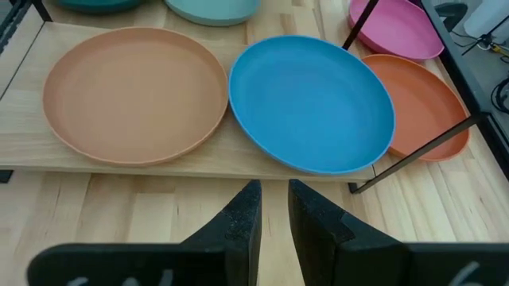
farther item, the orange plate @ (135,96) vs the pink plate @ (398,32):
the pink plate
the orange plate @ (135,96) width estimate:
18.5 centimeters
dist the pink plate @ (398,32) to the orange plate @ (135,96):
51.6 centimeters
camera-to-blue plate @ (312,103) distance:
31.7 centimeters
